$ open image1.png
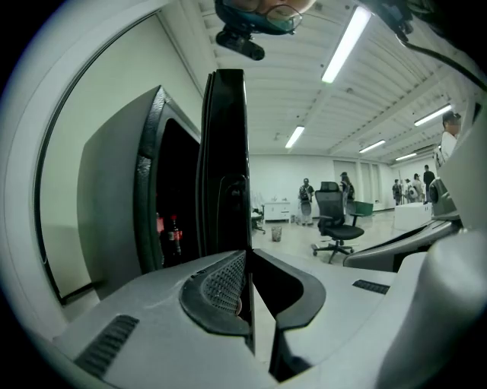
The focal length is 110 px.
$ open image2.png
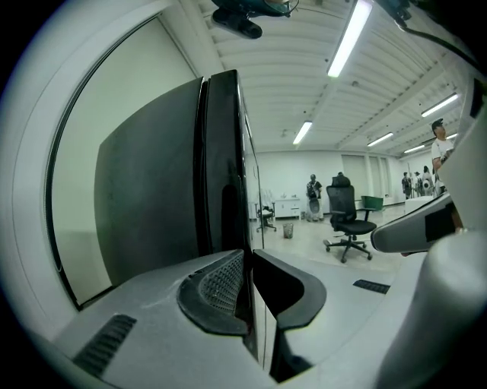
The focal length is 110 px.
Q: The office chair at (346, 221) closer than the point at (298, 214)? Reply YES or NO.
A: YES
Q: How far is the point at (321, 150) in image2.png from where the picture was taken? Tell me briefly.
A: Its depth is about 4.22 m.
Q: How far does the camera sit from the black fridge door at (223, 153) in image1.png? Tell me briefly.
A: Around 0.11 m.
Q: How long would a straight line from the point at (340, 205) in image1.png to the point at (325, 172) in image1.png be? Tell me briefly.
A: roughly 3.37 m
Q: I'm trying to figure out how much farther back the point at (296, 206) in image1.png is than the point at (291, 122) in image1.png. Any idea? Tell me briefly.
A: 1.26 m behind.
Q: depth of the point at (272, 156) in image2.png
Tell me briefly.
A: About 4.55 m.
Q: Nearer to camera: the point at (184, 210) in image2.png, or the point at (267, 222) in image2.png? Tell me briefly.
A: The point at (184, 210) in image2.png, it seems.
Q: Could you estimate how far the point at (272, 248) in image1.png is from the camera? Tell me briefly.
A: Looks like 2.01 m.
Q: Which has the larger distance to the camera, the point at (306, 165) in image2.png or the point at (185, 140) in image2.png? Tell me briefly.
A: the point at (306, 165) in image2.png
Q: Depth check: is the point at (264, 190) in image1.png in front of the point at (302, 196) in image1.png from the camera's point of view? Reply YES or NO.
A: NO
